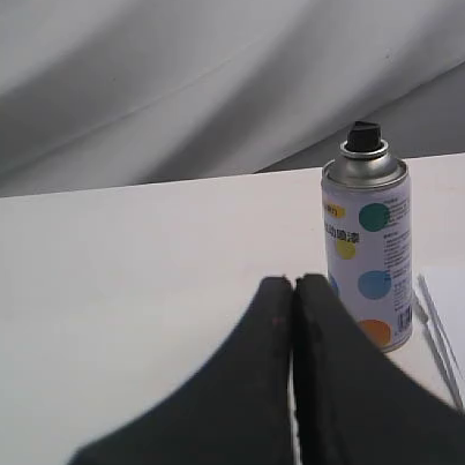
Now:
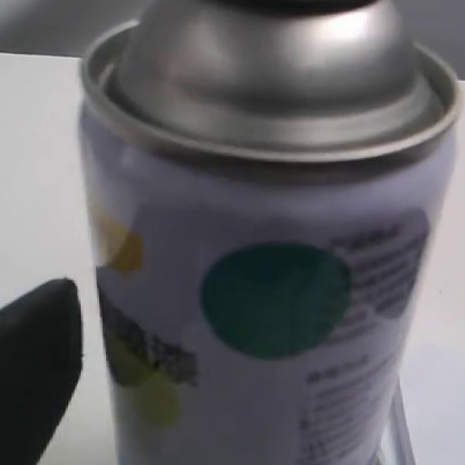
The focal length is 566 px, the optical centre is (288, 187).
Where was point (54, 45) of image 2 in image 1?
[190, 172]
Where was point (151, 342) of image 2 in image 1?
[347, 233]
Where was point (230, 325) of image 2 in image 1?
[365, 224]
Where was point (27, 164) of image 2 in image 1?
[234, 231]
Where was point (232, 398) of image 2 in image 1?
[367, 244]
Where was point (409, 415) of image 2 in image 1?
[430, 292]
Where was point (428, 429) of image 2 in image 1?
[439, 295]
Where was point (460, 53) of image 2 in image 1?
[463, 130]
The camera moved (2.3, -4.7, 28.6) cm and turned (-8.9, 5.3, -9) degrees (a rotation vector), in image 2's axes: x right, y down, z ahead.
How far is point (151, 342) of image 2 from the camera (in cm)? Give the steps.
In image 1: (347, 233)
Lens distortion: small
Without the rotation = (347, 233) rotated by (8.9, -5.3, 9) degrees = (294, 150)
Shift in y = 150 - 342 = -192 px
Pixels from centre = 150 - 187 = -37 px
Depth = (focal length * move down - pixels from centre * move ahead) / shift = (566 * (-4.7) - (-37) * 28.6) / (-192) = (-2660.2 - (-1058.2)) / (-192) = -1602 / (-192) = 8.3 cm
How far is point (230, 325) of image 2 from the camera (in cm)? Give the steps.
In image 1: (365, 224)
Lens distortion: small
Without the rotation = (365, 224) rotated by (8.9, -5.3, 9) degrees = (313, 144)
Shift in y = 144 - 325 = -181 px
Pixels from centre = 144 - 187 = -43 px
Depth = (focal length * move down - pixels from centre * move ahead) / shift = (566 * (-4.7) - (-43) * 28.6) / (-181) = (-2660.2 - (-1229.8)) / (-181) = -1430.4 / (-181) = 7.9 cm
